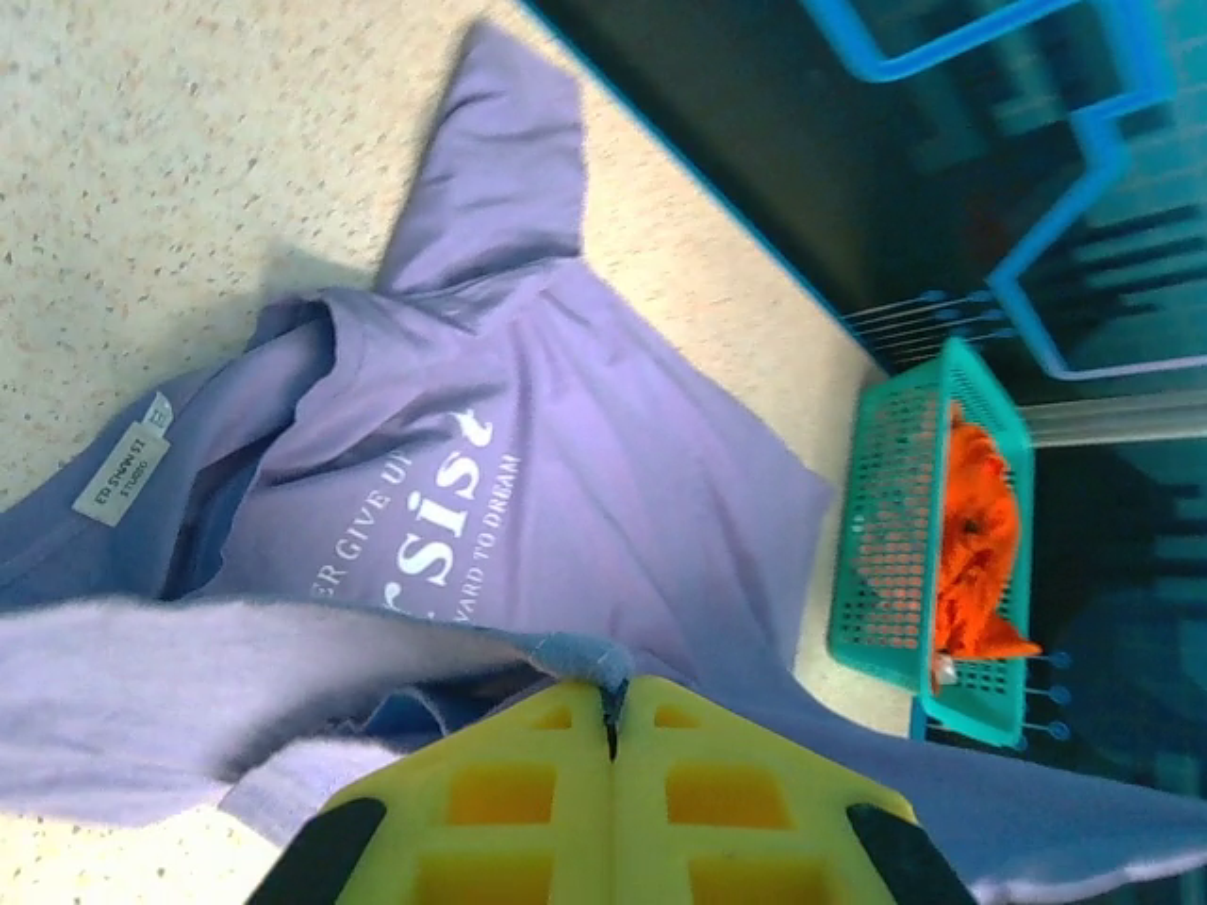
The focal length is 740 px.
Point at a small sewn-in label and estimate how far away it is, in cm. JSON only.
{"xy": [127, 470], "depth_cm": 29.6}
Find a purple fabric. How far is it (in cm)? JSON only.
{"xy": [466, 442], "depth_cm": 41.6}
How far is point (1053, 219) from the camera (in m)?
0.587
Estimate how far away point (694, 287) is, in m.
0.582
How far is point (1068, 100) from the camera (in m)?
0.485
